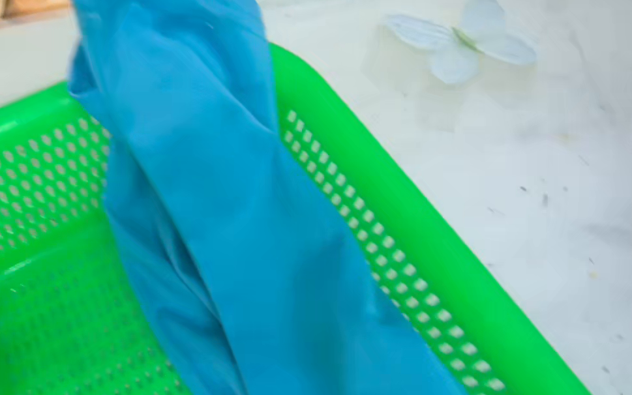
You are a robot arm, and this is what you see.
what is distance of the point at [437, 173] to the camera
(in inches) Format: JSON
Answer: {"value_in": 14.0}
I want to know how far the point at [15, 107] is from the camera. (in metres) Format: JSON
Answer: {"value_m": 0.198}
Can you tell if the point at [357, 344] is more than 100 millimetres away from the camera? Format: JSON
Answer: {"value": true}
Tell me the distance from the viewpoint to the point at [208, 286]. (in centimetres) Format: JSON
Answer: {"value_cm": 22.5}
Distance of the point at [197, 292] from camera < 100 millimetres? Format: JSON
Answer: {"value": false}
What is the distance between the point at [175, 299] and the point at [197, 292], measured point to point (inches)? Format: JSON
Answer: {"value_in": 0.7}
